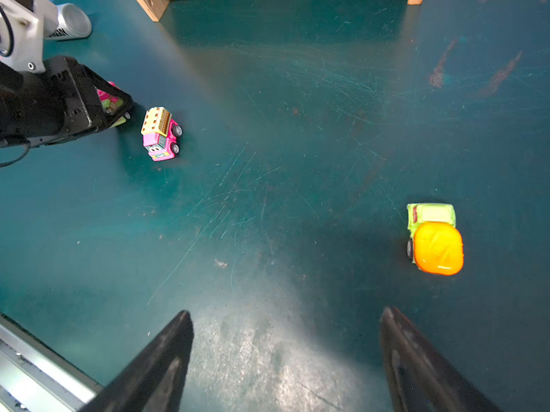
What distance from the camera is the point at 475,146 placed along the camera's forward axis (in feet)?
0.595

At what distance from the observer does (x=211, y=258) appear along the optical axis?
8.95 inches

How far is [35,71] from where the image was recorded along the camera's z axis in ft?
0.680

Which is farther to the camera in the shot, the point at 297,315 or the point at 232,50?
the point at 232,50

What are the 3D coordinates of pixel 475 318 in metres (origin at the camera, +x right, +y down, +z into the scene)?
(0.134, 0.070, 0.157)

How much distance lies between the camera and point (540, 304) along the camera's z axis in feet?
0.486

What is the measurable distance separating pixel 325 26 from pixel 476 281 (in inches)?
11.05

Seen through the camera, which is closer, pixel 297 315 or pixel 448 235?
pixel 448 235

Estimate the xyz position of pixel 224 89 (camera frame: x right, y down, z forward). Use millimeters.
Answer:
(-62, -138, 283)

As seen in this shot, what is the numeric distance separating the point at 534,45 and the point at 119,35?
0.562 metres

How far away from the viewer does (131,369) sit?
7.0 centimetres

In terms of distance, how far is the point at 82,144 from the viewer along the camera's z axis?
338 mm

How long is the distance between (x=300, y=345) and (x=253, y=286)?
0.185 ft

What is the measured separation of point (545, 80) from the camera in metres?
0.177

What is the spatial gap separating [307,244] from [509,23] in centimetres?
26.7

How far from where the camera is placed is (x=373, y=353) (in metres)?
0.170

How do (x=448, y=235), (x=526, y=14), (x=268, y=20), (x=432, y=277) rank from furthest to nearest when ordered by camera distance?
(x=268, y=20), (x=526, y=14), (x=432, y=277), (x=448, y=235)

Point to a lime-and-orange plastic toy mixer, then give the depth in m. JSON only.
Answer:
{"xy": [434, 239], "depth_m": 0.144}
